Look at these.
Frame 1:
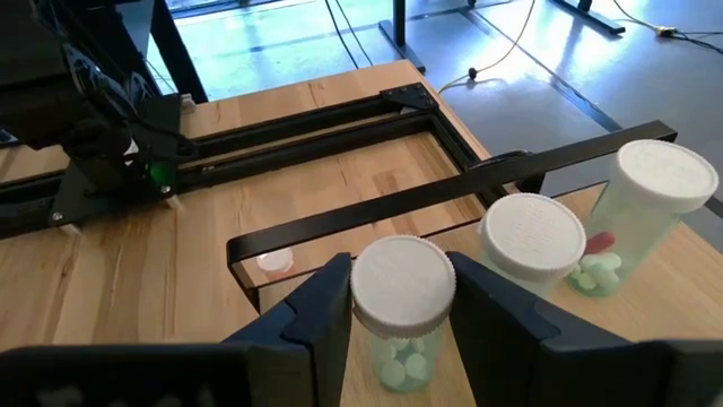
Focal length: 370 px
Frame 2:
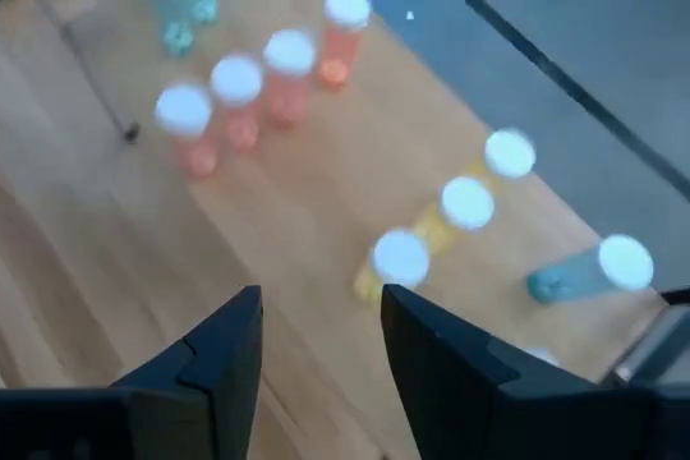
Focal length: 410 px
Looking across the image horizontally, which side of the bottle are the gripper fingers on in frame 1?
Left.

